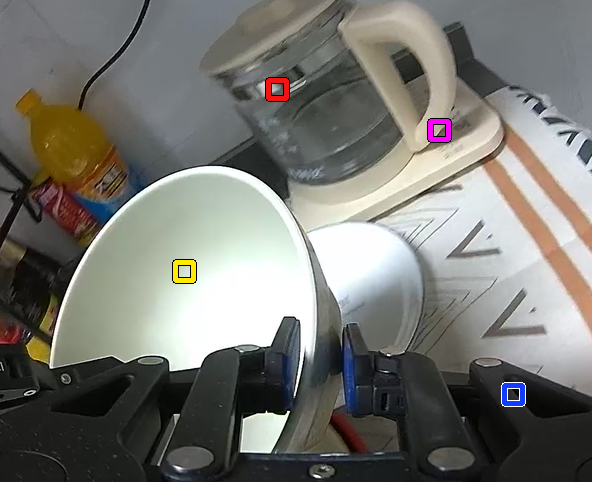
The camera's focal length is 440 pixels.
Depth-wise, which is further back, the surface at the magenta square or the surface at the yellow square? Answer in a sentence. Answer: Looking at the surface at the magenta square and the surface at the yellow square, the one further back is the surface at the magenta square.
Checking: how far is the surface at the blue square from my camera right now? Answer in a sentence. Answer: In camera coordinates, the surface at the blue square has a depth of 7.1 cm.
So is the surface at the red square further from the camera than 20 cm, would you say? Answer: Yep
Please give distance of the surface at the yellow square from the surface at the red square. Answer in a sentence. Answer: Taking depth into account, the surface at the yellow square and the surface at the red square are 19.3 cm apart.
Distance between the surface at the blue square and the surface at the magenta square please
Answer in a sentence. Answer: The distance of the surface at the blue square from the surface at the magenta square is about 34.1 cm.
